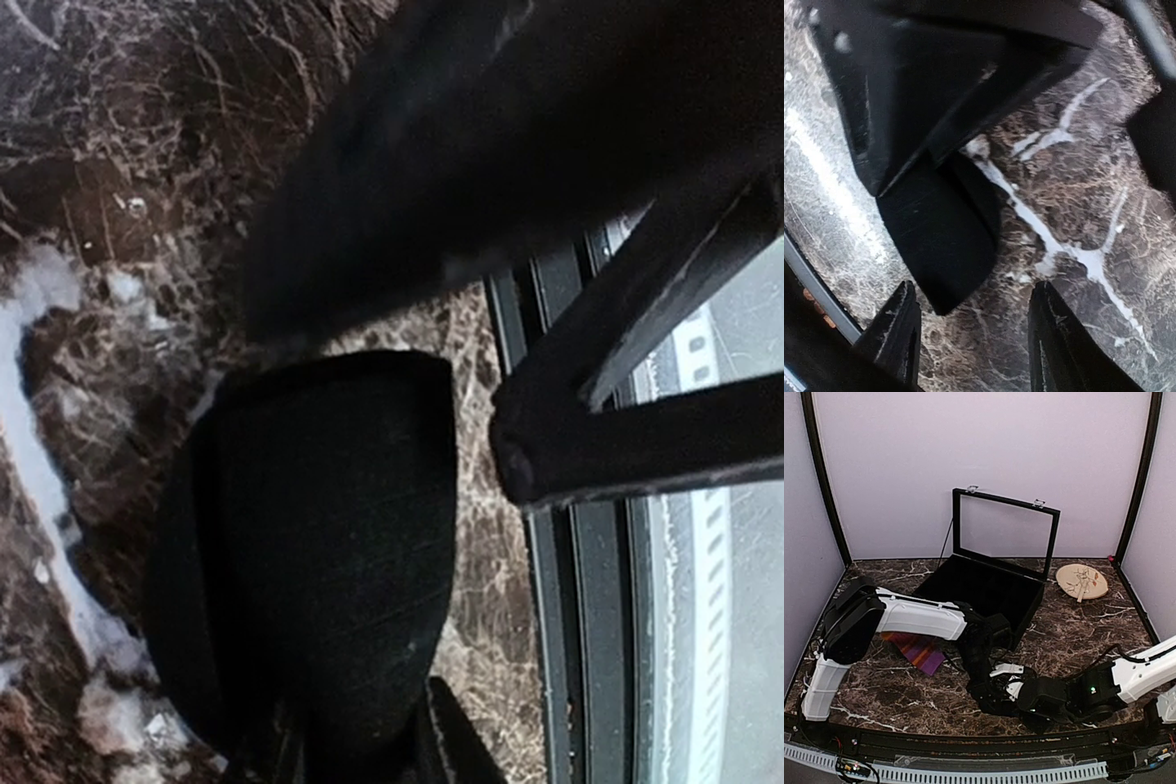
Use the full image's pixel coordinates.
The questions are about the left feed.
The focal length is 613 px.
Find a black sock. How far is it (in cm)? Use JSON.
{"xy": [316, 565], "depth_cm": 7.6}
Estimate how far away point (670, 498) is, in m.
0.172
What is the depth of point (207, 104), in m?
0.097
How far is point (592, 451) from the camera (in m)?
0.070
